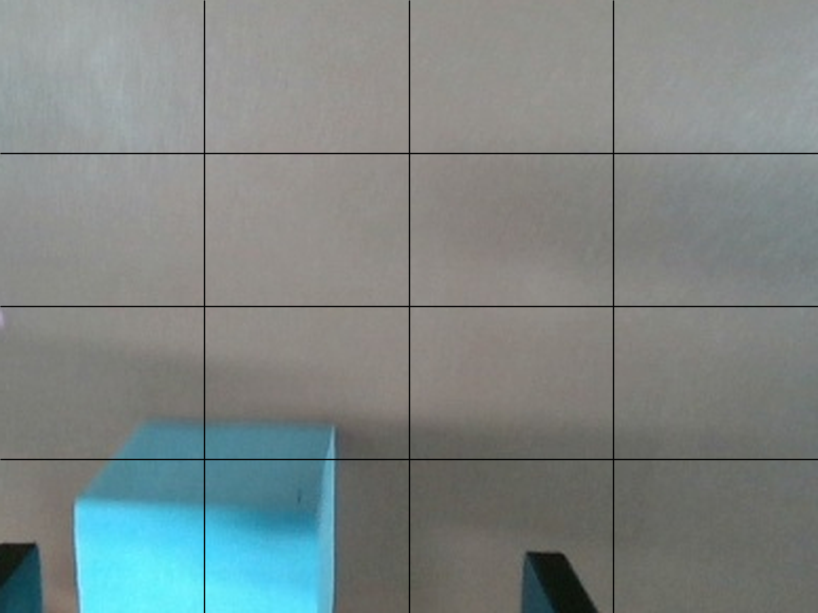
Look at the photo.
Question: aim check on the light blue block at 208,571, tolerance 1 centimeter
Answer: No

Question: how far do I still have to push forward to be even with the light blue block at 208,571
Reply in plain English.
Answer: Estimated 3.9 centimeters.

